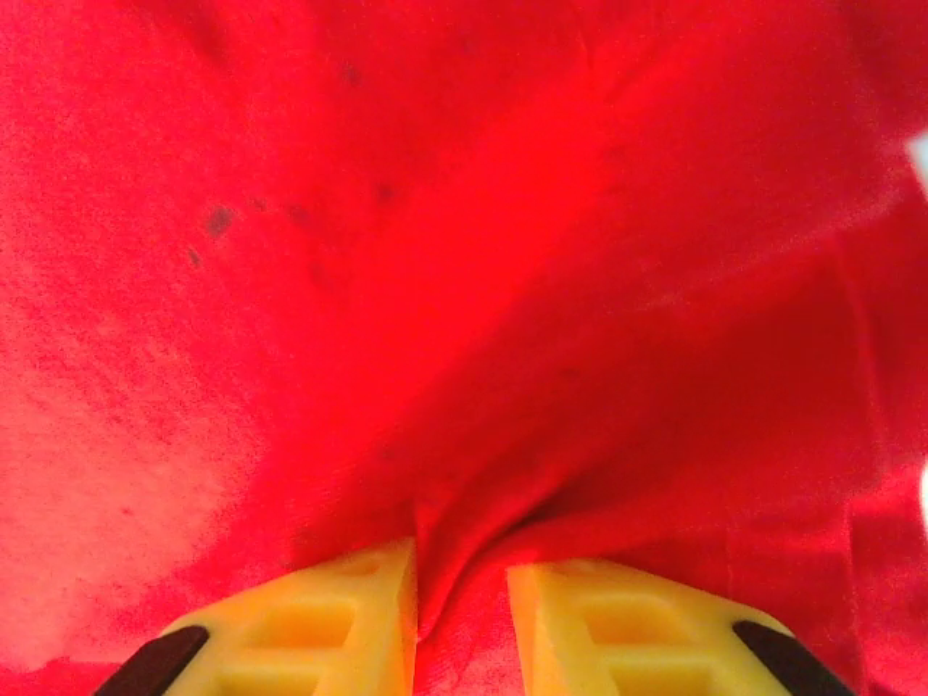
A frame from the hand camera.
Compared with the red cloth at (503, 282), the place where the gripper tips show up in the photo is lower.
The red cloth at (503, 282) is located 0.049m from the end effector's fingertips.
